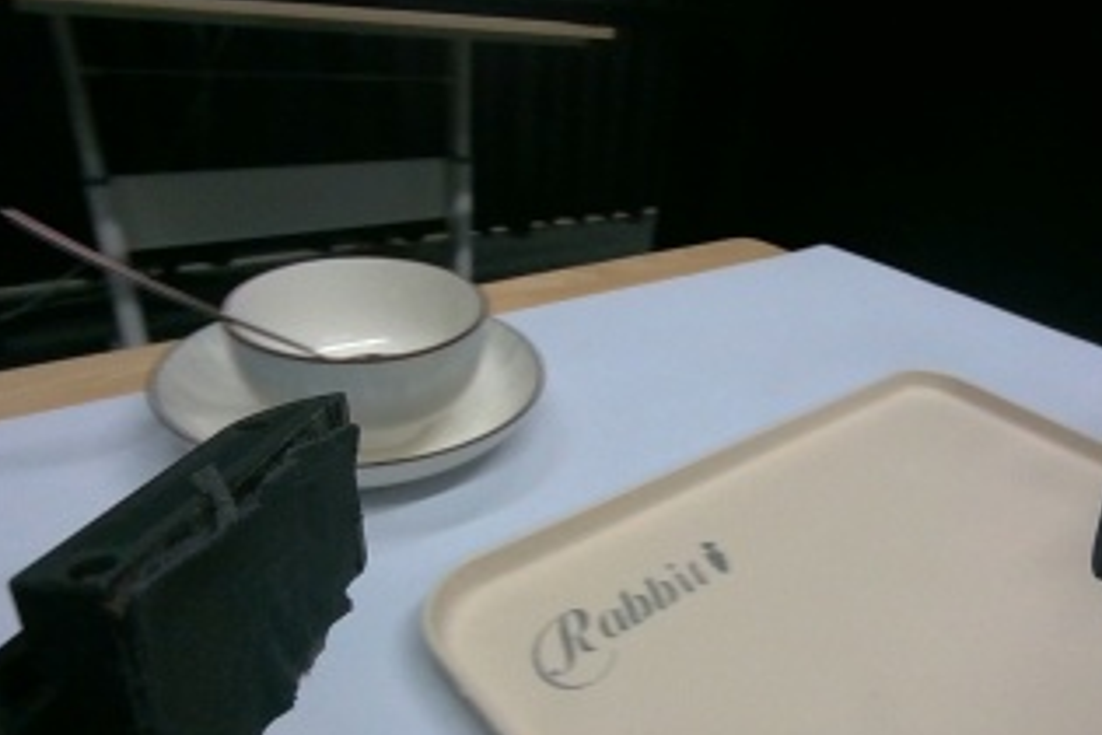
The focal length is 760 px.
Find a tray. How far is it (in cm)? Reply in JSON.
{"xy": [809, 635], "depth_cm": 29.5}
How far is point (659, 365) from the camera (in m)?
0.488
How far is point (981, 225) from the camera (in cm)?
126.6
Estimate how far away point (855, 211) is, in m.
1.477
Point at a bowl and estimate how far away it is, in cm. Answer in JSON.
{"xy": [386, 313], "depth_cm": 39.0}
